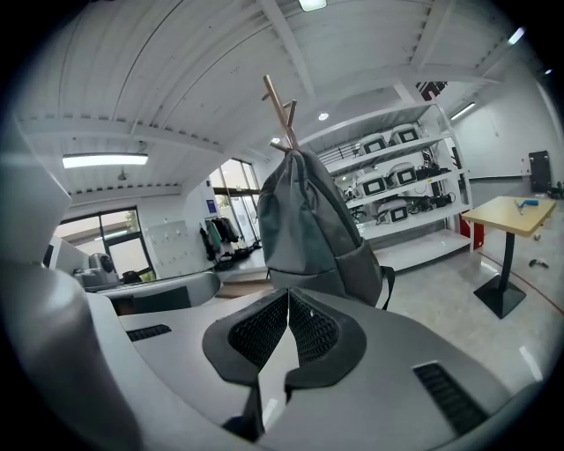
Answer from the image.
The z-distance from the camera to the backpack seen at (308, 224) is 0.22 metres.
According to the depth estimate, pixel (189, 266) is 2.42 metres from the camera.
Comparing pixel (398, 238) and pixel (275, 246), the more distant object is pixel (398, 238).
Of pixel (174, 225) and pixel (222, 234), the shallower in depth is pixel (174, 225).
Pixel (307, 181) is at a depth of 0.24 metres.
